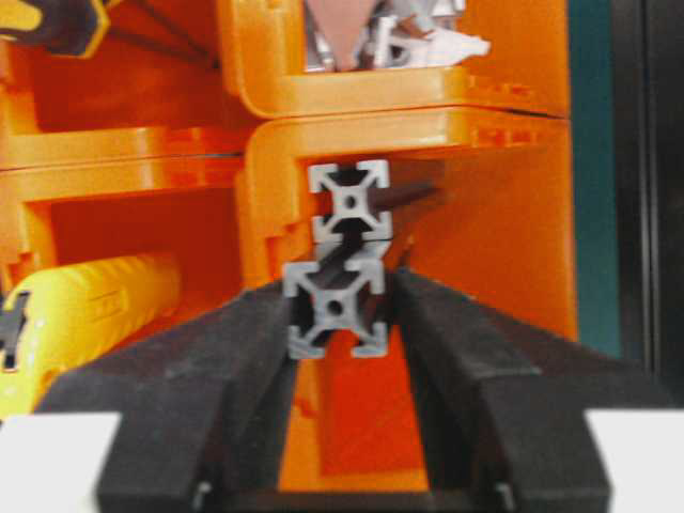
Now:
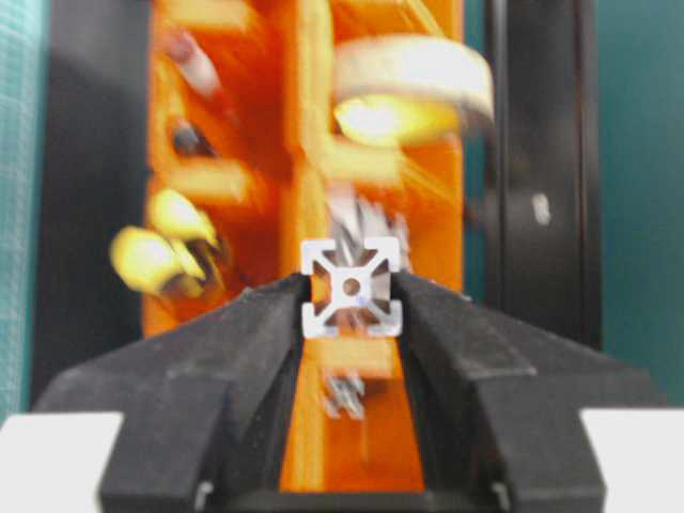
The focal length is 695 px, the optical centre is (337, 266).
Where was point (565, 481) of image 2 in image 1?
on the gripper
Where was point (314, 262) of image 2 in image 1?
moved
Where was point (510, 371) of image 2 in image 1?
on the gripper
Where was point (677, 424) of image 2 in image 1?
on the gripper
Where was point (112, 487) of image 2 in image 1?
on the gripper
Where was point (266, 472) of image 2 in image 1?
on the gripper
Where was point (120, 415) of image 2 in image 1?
on the gripper
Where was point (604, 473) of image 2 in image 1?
on the gripper
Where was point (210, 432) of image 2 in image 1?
on the gripper
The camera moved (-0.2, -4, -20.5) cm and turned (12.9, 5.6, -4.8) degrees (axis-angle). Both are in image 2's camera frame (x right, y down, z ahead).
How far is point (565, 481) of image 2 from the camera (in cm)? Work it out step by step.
Match in image 1: it moves with the camera, so can't triangulate
Depth ≈ 7.4 cm
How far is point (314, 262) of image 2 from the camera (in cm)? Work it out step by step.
Match in image 1: it moved, so can't triangulate
Depth ≈ 14.6 cm
